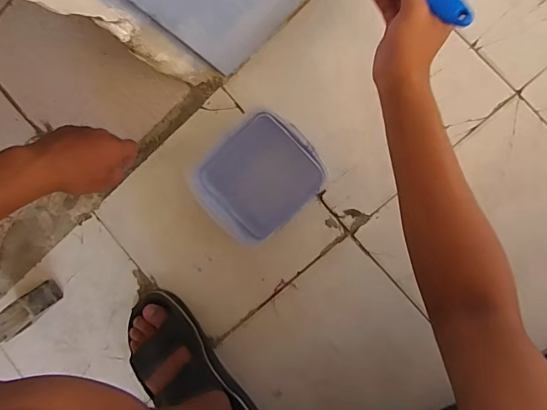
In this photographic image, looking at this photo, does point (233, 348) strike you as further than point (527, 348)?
Yes

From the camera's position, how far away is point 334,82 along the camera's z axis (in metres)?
0.60

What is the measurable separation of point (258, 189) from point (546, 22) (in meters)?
0.46

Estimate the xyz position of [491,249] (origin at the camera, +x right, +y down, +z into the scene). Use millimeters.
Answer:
(214, 42, 408)

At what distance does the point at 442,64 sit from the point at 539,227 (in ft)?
0.88

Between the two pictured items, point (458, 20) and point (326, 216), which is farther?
point (326, 216)

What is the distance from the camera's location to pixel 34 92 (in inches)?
26.07

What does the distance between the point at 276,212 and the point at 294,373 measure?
0.24m

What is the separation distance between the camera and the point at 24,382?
0.31 metres

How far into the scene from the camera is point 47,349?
2.335ft

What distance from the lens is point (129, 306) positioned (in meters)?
0.68

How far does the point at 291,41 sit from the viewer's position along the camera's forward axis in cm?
60.0

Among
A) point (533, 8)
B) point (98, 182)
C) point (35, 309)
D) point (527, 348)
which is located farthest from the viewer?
point (35, 309)

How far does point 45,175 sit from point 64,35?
0.36 metres

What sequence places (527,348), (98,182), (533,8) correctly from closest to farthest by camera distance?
(527,348)
(98,182)
(533,8)

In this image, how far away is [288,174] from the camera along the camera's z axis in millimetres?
610

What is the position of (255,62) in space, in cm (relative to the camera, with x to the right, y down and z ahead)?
(-2.9, -22.2, 60.8)

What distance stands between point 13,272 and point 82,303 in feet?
0.46

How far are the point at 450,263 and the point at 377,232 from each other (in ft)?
0.59

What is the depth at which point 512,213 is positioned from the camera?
584mm

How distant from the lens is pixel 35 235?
2.226ft

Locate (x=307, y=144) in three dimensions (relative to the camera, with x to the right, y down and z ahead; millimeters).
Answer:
(48, -87, 571)

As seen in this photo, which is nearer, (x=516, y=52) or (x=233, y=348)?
(x=516, y=52)
